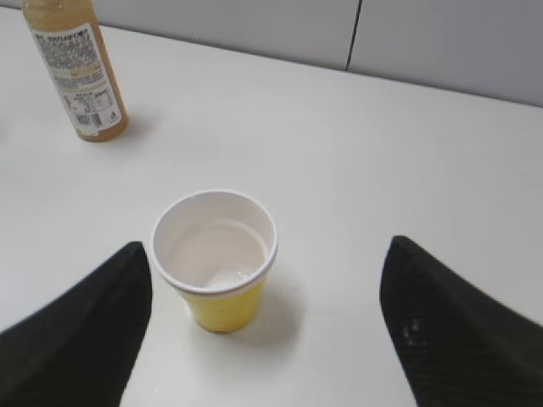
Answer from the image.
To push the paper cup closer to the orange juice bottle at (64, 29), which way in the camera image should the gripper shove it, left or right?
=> left
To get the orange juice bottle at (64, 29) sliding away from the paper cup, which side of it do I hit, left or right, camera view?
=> right
